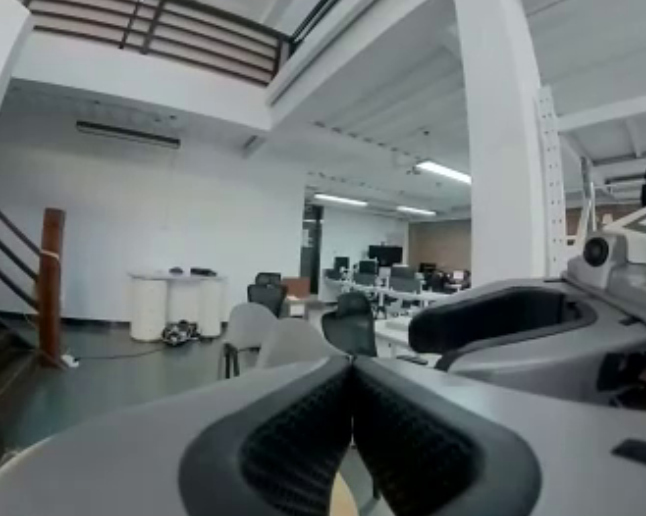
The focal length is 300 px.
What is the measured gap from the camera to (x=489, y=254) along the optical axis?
0.873m

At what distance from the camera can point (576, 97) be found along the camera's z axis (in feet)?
6.016

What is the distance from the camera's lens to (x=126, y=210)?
326.7 centimetres

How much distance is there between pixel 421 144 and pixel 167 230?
133.68 inches

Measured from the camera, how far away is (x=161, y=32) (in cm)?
228.7

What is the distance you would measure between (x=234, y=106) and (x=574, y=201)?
5477mm

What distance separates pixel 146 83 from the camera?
221.5cm

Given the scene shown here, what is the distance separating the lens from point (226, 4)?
421.8cm

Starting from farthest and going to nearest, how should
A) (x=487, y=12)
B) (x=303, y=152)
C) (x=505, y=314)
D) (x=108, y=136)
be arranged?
(x=303, y=152), (x=108, y=136), (x=487, y=12), (x=505, y=314)

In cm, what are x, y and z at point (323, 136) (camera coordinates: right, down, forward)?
(-1.1, -139.9, 321.9)

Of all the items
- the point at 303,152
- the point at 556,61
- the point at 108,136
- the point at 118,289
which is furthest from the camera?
the point at 303,152

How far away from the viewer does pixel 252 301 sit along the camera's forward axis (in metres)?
3.636

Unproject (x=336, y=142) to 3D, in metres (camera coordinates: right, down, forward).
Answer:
(0.154, -1.370, 3.324)

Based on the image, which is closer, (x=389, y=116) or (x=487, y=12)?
(x=487, y=12)

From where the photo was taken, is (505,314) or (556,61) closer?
(505,314)

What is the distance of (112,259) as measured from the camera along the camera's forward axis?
3.243 meters

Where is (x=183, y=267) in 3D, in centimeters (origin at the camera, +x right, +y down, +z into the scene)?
(-177.7, 16.0, 366.9)

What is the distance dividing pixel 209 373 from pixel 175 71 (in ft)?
9.213

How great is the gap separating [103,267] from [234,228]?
172.7 cm

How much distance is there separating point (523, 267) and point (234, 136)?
376.3cm

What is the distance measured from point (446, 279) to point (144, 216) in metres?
5.674

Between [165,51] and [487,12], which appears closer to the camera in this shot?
[487,12]

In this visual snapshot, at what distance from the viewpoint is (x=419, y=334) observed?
174 mm
